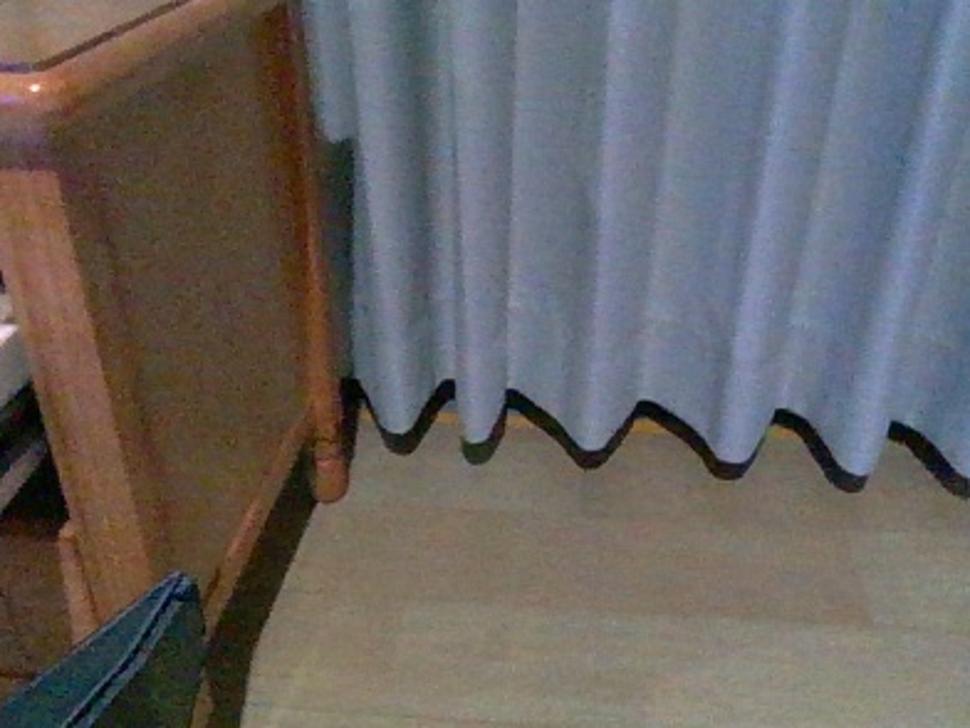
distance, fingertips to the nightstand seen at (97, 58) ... 41.8 centimeters.
